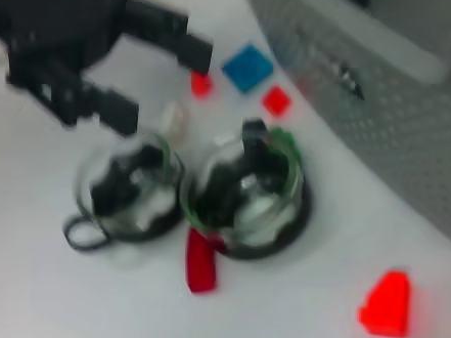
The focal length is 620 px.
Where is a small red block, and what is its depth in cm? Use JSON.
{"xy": [276, 101], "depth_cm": 44.9}
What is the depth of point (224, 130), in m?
0.468
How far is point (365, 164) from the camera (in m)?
0.392
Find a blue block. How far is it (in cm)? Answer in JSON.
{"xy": [250, 68], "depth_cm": 47.7}
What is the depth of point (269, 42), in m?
0.438
